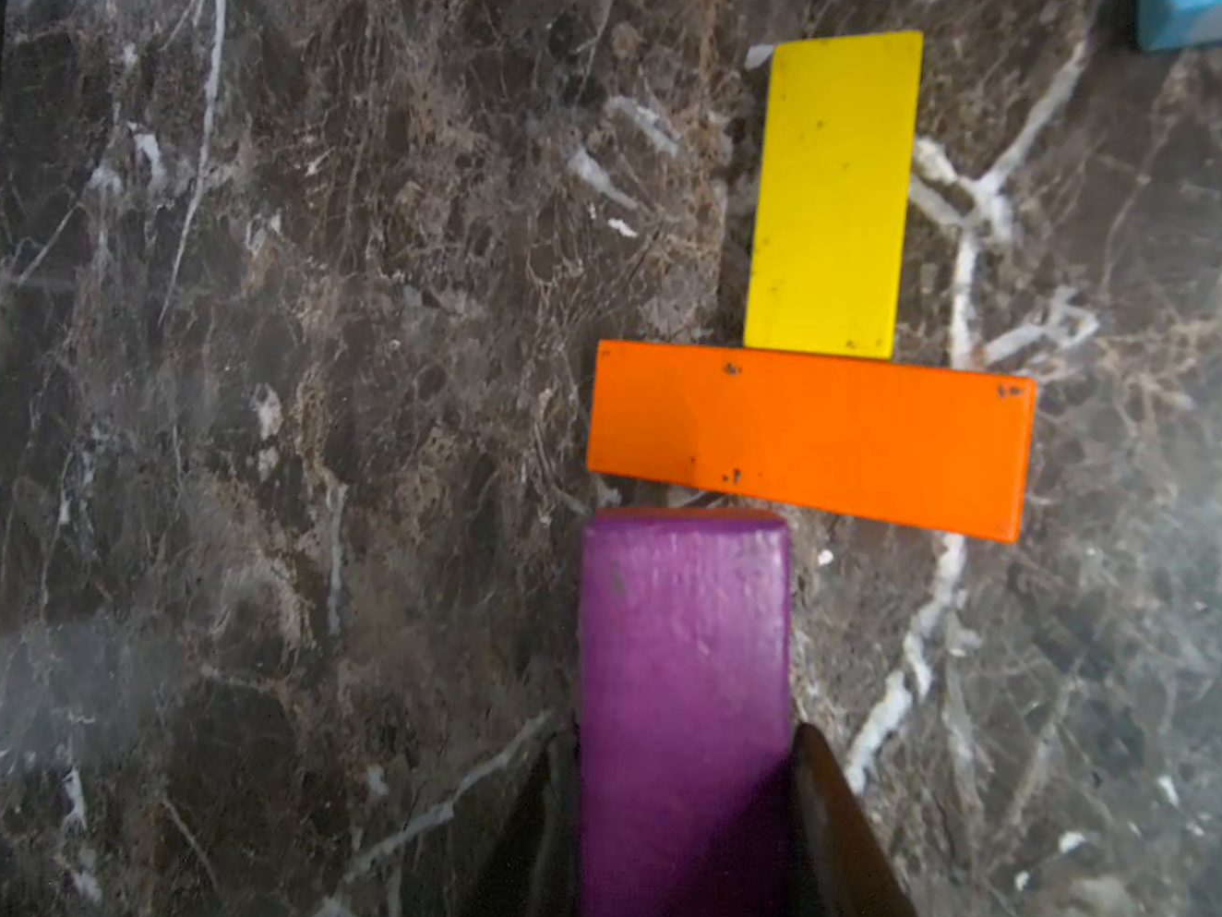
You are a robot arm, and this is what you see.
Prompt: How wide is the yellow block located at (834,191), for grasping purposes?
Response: Measured across, the yellow block located at (834,191) comes to 3.0 centimeters.

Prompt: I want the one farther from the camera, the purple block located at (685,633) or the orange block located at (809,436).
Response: Of the pair the purple block located at (685,633) and the orange block located at (809,436), the one farther out is the orange block.

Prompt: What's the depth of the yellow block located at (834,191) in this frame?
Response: Looking through the camera, the yellow block located at (834,191) is about 12.5 centimeters away.

